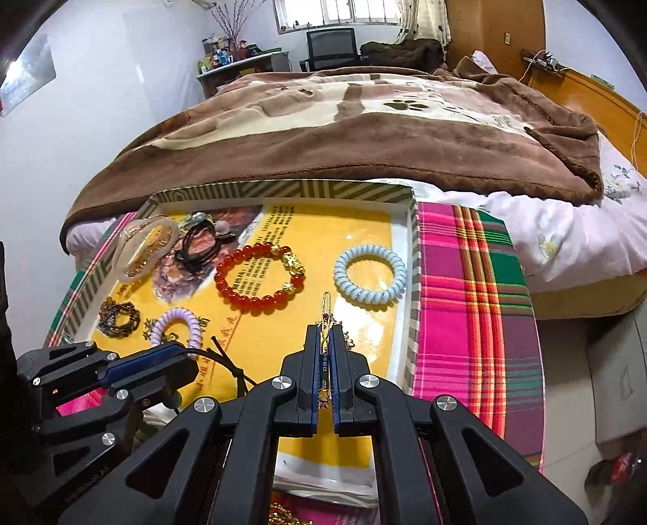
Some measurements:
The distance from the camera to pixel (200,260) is 8.5 inches.
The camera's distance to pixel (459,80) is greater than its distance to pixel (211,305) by 29.5 inches.
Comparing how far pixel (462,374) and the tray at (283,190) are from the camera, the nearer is pixel (462,374).
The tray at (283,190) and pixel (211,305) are 5.2 inches apart.
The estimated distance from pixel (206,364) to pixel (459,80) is 64.6 inches.
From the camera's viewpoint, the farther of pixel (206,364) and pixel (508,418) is pixel (206,364).
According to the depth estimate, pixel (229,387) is 5.8 inches from the camera.
